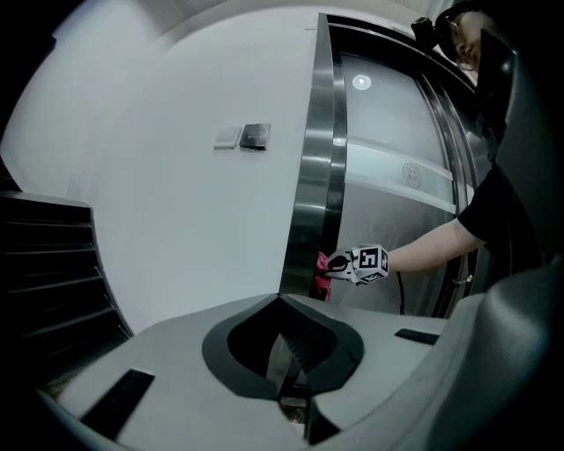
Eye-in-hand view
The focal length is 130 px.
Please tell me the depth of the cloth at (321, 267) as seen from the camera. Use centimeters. Somewhere near 36.6 cm.
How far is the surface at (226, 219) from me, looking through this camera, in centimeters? The camera is 36.5 cm from the surface at (226, 219).
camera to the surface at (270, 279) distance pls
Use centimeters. 33.2 cm or so.
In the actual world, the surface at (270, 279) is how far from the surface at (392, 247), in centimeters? It comes to 50.1 cm.
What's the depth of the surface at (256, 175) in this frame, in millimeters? 361 mm or so.
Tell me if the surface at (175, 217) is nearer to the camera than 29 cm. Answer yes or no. no
